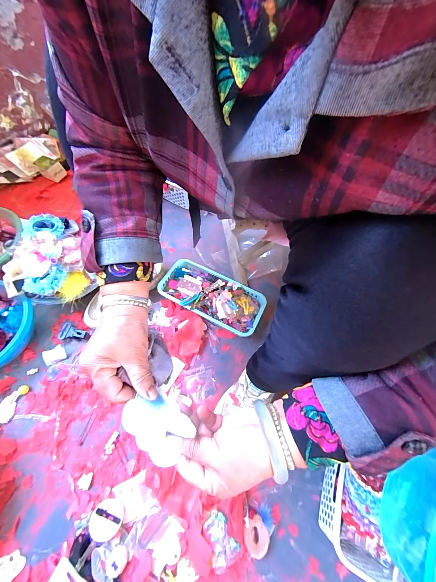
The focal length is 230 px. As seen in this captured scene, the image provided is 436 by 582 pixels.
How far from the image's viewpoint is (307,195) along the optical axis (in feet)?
0.48

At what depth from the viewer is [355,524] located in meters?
0.37

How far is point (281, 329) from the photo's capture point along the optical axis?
26.5 centimetres

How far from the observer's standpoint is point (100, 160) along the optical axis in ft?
0.84

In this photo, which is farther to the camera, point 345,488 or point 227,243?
point 227,243

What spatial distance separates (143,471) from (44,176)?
94.7 centimetres

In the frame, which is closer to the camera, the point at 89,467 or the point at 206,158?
the point at 206,158

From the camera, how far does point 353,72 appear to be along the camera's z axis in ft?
0.29

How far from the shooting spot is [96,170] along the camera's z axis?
25.9 centimetres

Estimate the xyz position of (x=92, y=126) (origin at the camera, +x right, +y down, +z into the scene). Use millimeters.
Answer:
(-127, -166, 233)

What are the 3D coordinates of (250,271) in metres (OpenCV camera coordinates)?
(0.097, -0.060, 0.690)

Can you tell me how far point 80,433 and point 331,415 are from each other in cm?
49.3

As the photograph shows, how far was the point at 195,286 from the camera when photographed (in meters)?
0.58

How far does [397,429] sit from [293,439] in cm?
8.7

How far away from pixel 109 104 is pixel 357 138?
21.9 cm

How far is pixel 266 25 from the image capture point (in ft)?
0.35

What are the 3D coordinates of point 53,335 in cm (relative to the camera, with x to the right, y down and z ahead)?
(-39.5, 10.7, 55.6)

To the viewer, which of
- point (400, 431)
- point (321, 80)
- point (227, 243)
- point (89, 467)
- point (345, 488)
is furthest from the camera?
point (227, 243)

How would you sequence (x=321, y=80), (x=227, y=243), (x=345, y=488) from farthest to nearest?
1. (x=227, y=243)
2. (x=345, y=488)
3. (x=321, y=80)

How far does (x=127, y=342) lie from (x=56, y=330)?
17.34 inches

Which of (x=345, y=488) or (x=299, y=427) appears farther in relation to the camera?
(x=345, y=488)

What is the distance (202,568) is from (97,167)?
23.73 inches

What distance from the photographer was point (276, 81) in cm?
12.3
